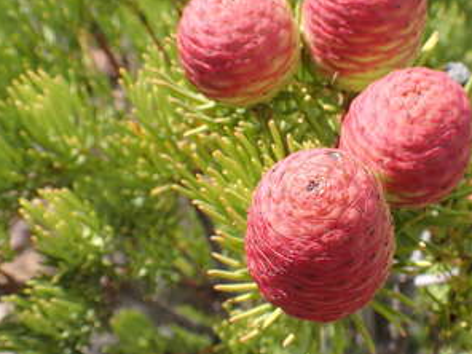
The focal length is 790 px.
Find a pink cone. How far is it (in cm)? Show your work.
Location: (319, 235)
Edge pixels: (318, 150), (319, 321)
Size in pixels = √((319 - 318)² + (321 - 150)²) = 171 px
Real size ≈ 3.1 cm
Depth = focal length × real size / size in pixels = 790 × 3.1 / 171 = 14.3 cm
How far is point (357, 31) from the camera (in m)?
0.16
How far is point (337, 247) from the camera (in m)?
0.14
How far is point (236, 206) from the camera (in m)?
0.17
